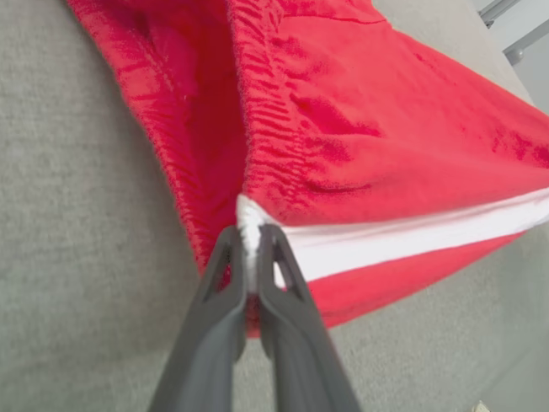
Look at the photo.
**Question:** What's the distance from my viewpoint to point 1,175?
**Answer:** Depth: 0.125 metres.

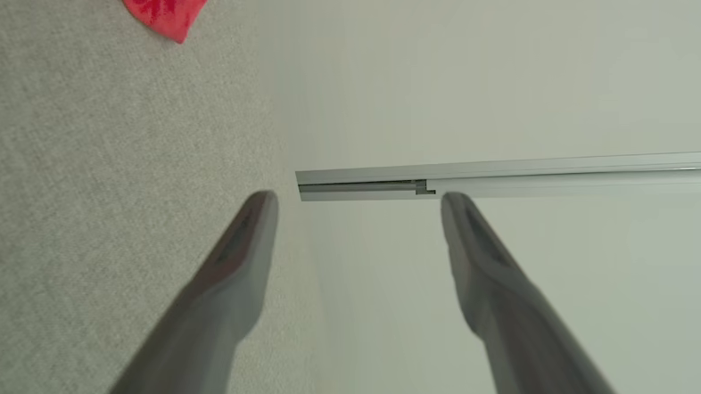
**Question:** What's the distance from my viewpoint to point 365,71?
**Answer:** Depth: 0.686 metres.

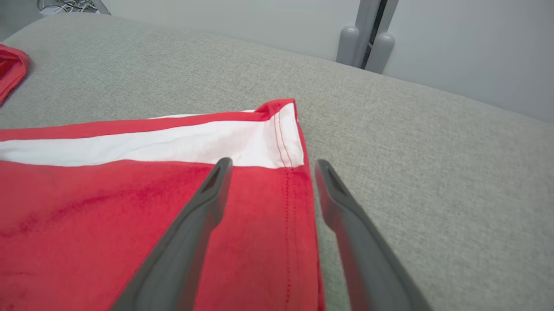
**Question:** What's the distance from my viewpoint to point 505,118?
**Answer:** Depth: 0.179 metres.

